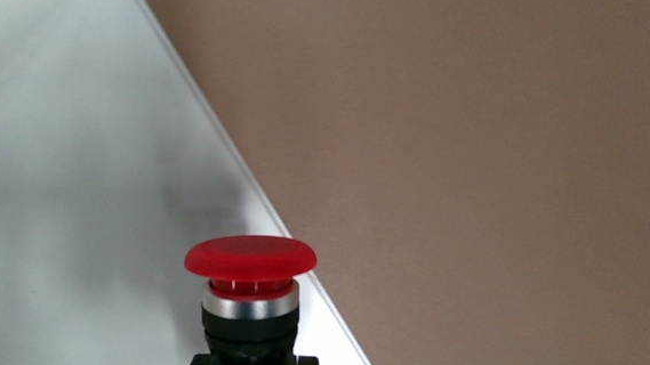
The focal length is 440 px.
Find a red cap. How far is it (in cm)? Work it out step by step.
Position in the image: (247, 267)
Edges: (186, 267), (313, 267)
Size in pixels = 313 - 186 = 127 px
Actual size ~ 4.0 cm
Distance = focal length * actual size / size in pixels = 440 * 4.0 / 127 = 13.9 cm
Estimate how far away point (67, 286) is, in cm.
28.9
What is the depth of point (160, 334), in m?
0.305
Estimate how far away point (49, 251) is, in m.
0.282
